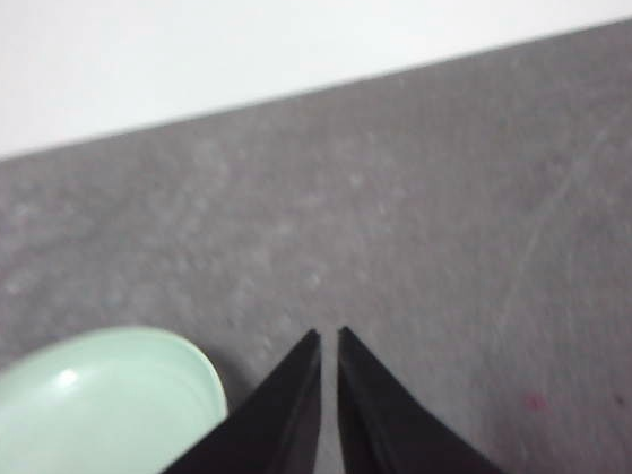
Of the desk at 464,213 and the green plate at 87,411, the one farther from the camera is the desk.
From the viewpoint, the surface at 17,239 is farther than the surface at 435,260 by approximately 8.0 inches.
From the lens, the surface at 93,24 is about 26.6 inches away.
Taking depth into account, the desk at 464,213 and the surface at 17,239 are 18.2 inches apart.
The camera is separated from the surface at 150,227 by 19.6 inches.
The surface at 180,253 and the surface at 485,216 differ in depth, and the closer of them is the surface at 485,216.
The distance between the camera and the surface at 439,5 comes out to 24.5 inches.
